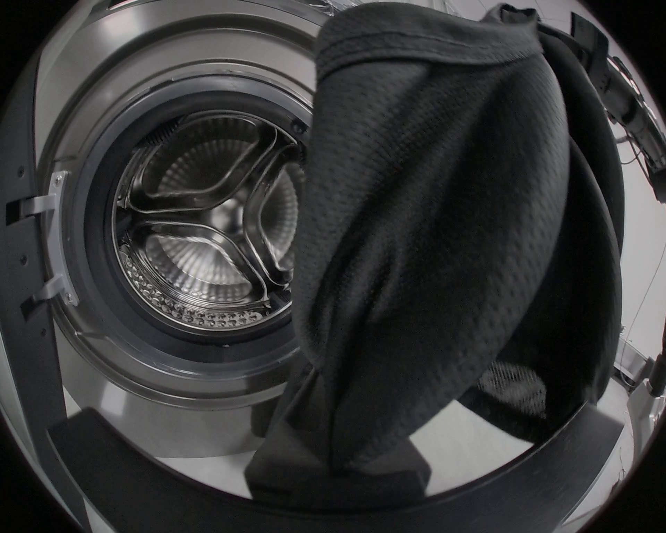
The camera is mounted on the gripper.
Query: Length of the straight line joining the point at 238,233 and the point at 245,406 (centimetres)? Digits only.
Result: 37.5
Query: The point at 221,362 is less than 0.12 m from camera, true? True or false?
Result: False.
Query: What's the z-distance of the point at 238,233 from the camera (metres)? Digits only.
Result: 0.417
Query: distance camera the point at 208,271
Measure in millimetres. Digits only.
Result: 405
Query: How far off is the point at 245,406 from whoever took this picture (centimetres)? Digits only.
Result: 22.2
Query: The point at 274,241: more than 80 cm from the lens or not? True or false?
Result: False.
